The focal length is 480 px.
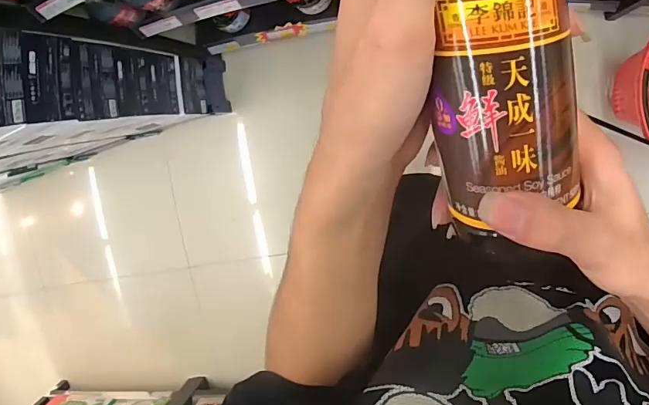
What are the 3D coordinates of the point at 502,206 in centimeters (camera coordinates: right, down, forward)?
(7.3, 0.1, 18.6)

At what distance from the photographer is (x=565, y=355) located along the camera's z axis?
10.09 inches

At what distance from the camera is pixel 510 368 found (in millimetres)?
270

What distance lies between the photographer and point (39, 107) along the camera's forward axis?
2.251ft

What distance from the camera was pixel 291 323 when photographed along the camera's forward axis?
0.299 metres

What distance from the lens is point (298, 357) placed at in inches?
12.20

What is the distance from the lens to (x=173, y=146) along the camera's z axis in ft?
4.663

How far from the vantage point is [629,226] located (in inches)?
7.85

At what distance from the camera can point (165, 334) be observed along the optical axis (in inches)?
64.20

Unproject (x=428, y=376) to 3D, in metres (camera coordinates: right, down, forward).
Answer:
(0.062, 0.107, 0.273)

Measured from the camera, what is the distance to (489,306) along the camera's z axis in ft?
1.059
